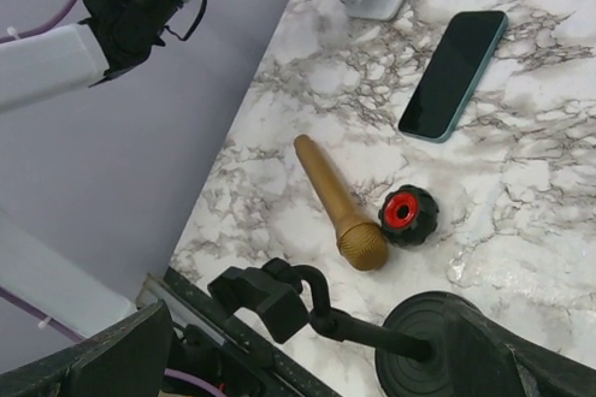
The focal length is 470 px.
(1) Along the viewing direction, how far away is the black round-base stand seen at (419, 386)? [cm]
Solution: about 40.2 cm
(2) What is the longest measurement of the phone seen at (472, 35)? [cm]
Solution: about 14.7 cm
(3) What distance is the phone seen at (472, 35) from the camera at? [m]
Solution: about 0.492 m
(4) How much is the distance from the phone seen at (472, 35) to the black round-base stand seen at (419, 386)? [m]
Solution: about 0.361 m
